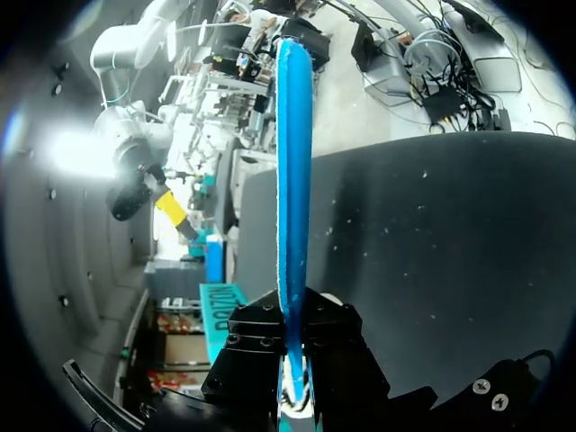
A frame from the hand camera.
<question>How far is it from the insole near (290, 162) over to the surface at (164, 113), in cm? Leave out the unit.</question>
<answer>149</answer>
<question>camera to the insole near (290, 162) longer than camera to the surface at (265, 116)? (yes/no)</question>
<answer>no</answer>
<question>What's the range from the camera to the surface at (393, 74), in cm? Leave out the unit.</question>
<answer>54</answer>
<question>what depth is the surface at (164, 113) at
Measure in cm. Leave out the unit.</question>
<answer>96</answer>
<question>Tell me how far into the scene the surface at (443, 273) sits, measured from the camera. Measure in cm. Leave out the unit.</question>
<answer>11</answer>
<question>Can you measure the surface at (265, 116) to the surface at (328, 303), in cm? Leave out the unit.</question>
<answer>245</answer>
